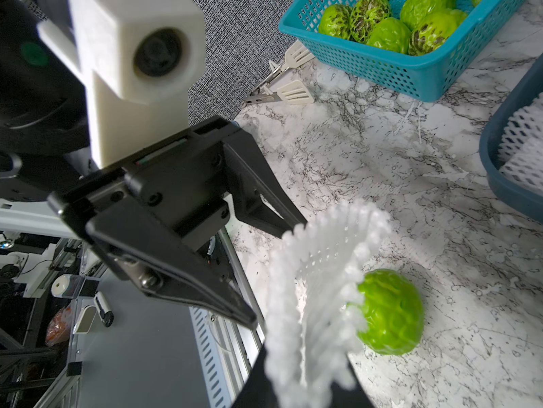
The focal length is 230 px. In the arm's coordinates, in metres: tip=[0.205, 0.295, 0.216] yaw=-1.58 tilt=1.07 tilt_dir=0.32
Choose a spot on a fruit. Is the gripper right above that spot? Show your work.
Fruit: pixel (392, 308)
Where the gripper would land: (388, 333)
Error right in the picture ≈ 0.008 m
Error up in the picture ≈ 0.019 m
Picture right, in the arm's axes = (cos(yaw), sin(yaw)) = (cos(-1.58), sin(-1.58)) = (-0.009, -1.000)
Picture up, in the arm's axes = (-sin(yaw), cos(yaw)) = (1.000, -0.009)
Move = error right * picture right + error up * picture up = 0.008 * (-0.009, -1.000) + 0.019 * (1.000, -0.009) = (0.019, -0.008) m
New position = tip + move = (0.205, 0.295) + (0.019, -0.008) = (0.224, 0.287) m
Length of the move = sqrt(0.019^2 + (-0.008)^2) = 0.021 m
Lined up (within 0.02 m)? 0.021 >= 0.02, so no
